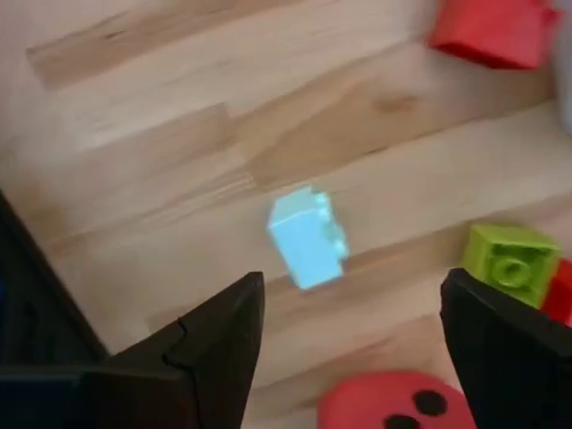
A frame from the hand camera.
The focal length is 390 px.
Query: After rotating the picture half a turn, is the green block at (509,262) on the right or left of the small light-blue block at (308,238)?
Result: left
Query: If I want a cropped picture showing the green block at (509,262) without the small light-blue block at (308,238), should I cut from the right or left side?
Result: left
